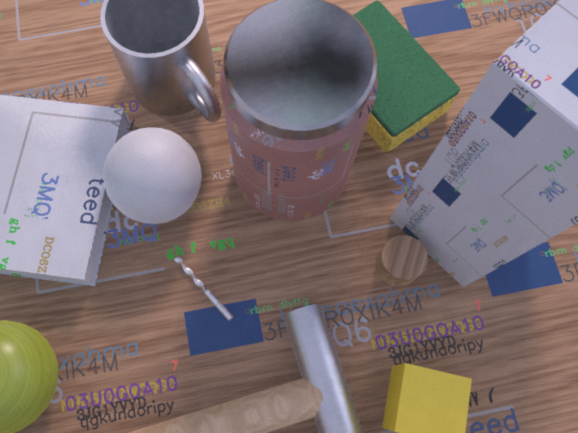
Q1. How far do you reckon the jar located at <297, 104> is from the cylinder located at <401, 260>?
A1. 15.2 cm

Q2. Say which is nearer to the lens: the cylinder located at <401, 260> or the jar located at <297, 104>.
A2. the jar

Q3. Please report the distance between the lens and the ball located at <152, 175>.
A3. 35.8 cm

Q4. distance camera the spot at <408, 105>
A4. 41.2 cm

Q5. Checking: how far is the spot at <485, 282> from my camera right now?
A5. 40.9 cm

